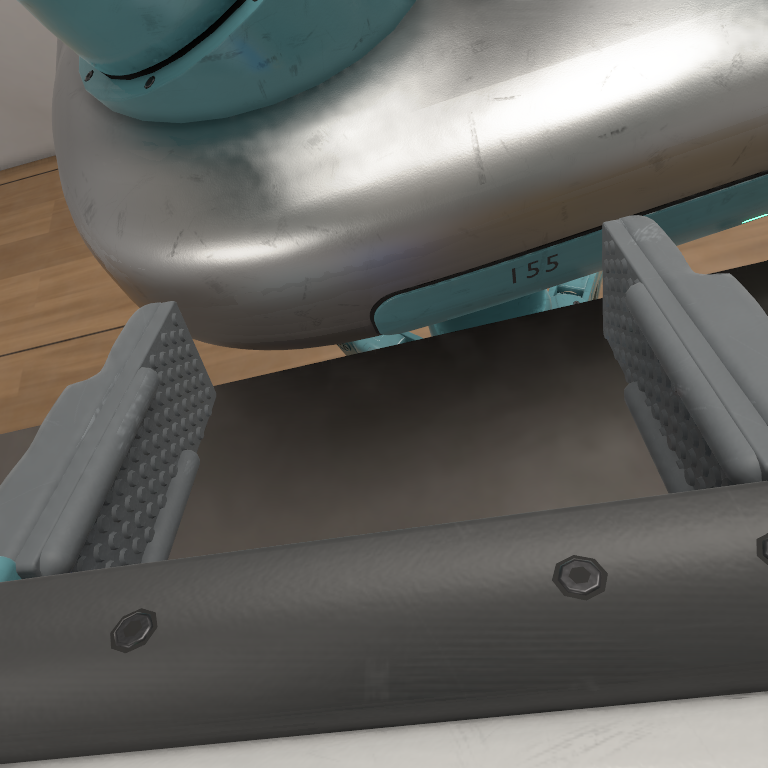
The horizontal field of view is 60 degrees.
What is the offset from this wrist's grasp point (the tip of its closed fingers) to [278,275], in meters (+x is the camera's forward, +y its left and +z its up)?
(0.098, 0.042, 0.025)

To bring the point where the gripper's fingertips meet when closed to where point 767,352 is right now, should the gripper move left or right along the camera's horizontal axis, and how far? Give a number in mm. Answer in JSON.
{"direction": "right", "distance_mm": 52}

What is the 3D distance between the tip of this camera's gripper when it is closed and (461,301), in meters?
0.128

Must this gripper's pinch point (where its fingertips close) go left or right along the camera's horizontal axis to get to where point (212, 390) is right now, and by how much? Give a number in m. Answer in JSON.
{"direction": "left", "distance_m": 0.044}

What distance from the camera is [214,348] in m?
1.366

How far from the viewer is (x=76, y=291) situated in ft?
5.047

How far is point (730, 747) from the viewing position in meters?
0.046

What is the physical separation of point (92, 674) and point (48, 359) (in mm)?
1562

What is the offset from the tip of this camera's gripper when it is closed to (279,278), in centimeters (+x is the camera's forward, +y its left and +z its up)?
(9.9, 4.2, 2.4)

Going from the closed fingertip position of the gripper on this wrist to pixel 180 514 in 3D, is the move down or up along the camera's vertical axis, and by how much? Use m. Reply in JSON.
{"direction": "down", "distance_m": 0.041}

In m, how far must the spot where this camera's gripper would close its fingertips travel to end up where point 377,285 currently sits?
0.109

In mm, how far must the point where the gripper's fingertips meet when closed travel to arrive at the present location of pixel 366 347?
846

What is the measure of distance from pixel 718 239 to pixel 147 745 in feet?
4.512

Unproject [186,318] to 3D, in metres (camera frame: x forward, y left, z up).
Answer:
(0.280, 0.084, 0.028)

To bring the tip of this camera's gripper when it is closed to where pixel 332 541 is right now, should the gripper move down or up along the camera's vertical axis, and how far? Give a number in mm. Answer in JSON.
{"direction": "down", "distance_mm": 32}

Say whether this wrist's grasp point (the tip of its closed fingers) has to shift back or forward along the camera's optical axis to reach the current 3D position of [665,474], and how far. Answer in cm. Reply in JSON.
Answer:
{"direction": "back", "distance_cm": 4.1}

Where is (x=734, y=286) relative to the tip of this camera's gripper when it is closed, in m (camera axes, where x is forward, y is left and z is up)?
(-0.044, -0.056, 0.000)

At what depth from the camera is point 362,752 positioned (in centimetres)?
5.1

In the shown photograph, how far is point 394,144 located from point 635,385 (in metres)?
0.150

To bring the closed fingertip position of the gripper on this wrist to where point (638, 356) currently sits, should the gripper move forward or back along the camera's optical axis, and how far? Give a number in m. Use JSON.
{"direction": "back", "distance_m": 0.026}
